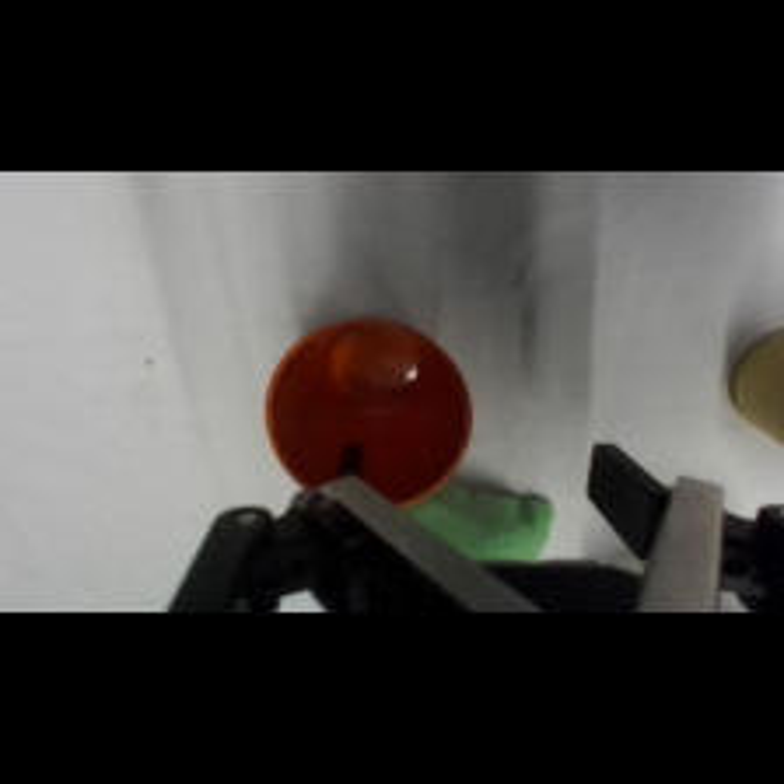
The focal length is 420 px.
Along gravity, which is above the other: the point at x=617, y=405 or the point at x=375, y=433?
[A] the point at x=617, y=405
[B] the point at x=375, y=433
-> B
